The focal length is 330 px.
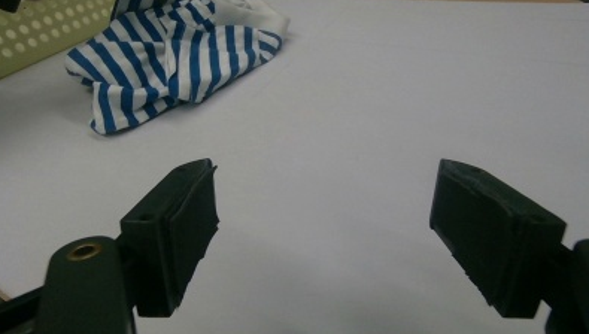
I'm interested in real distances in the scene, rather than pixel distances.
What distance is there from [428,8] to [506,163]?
0.958ft

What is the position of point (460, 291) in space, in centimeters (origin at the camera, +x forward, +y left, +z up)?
(14.5, -7.5, -5.7)

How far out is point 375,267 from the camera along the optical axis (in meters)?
0.16

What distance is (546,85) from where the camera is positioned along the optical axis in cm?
26.0

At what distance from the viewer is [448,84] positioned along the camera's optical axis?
0.27m

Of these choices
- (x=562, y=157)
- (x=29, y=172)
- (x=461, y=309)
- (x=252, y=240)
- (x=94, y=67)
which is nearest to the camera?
(x=461, y=309)

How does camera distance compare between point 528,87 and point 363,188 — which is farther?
point 528,87

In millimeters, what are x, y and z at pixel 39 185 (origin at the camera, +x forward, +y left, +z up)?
(230, 181, -13)

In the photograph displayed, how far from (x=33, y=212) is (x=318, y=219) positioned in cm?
18.5

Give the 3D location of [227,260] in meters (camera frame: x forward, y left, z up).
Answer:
(0.170, 0.035, -0.049)

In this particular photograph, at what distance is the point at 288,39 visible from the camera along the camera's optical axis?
1.236 ft

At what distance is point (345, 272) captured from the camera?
0.16 m

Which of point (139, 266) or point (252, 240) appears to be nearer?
point (139, 266)

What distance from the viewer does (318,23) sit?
405mm

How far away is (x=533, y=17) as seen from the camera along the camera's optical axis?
36.1 centimetres

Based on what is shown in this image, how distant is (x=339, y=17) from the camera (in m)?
0.41

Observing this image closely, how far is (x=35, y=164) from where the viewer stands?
0.25m

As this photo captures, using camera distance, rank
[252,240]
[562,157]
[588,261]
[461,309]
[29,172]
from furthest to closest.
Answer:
[29,172], [562,157], [252,240], [461,309], [588,261]

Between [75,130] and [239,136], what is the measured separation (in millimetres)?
149

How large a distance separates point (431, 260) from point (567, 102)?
189mm

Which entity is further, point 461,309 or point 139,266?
point 461,309

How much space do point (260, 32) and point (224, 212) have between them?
0.734ft
